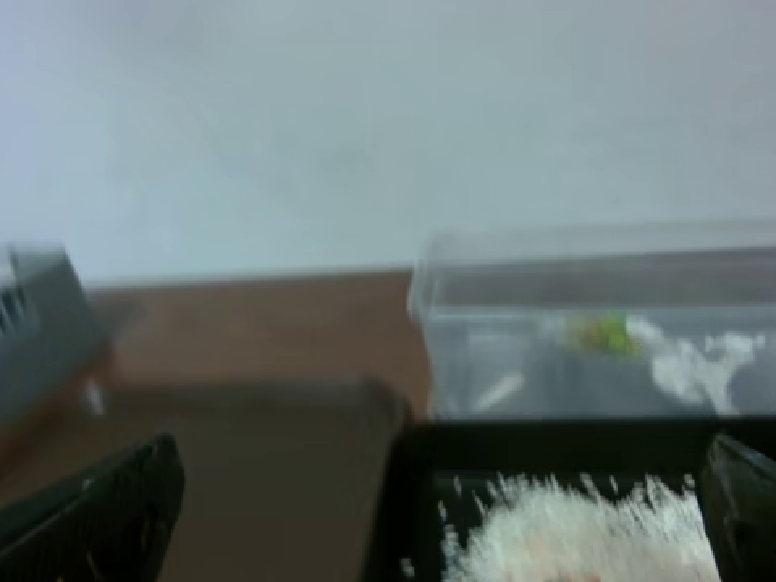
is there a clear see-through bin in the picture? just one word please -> yes
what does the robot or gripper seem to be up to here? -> it seems to be reaching toward a pile of white shredded-looking stuff, maybe to pick some up.
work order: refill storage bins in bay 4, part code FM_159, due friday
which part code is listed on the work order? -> the part code listed is FM_159.
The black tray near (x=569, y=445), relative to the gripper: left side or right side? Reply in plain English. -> Right, I think.
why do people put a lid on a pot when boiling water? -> a lid traps the heat so the water boils faster.
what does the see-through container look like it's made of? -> it looks like it's made of clear plastic.
